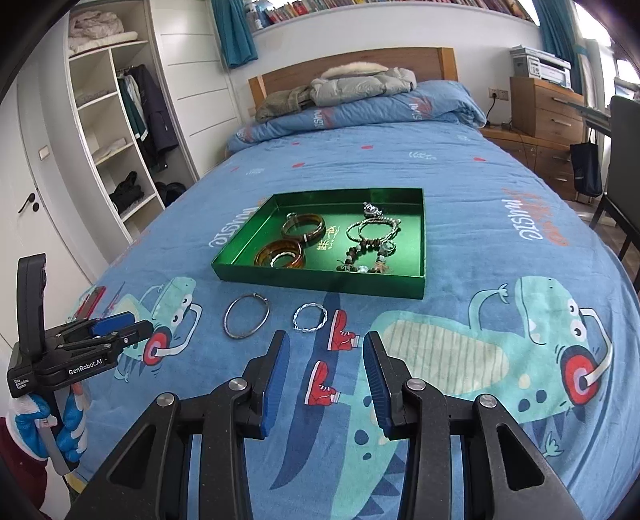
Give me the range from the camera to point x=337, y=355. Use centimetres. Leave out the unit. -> 24.1
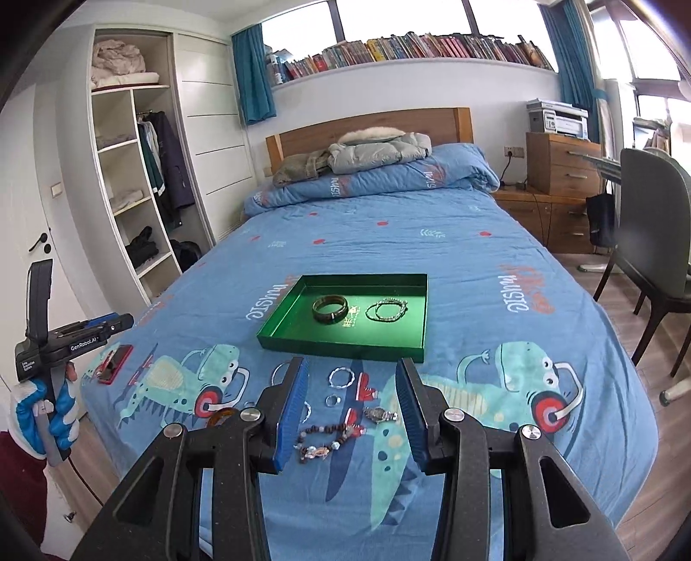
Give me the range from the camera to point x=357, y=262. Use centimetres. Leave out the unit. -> 73.3
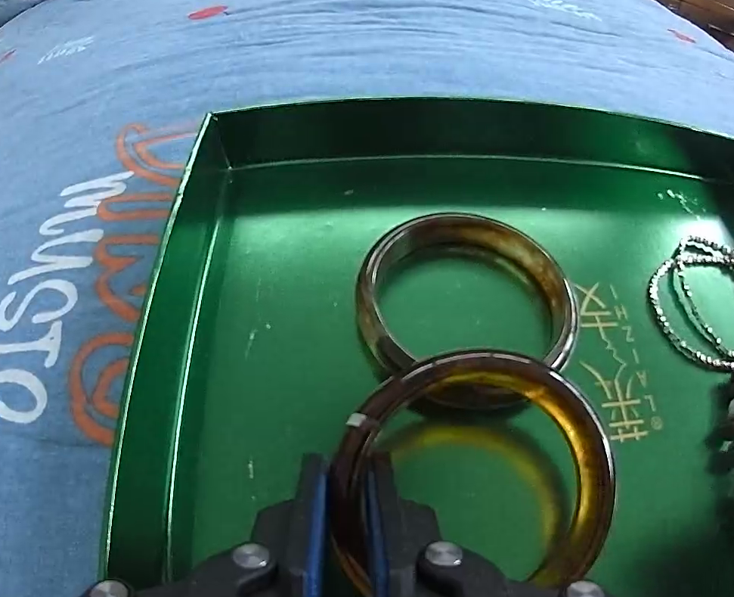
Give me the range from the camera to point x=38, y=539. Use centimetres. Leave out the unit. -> 11.1
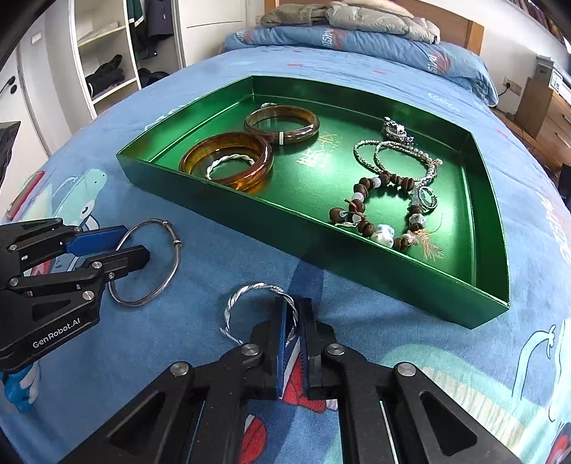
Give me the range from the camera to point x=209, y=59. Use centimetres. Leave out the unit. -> 74.5
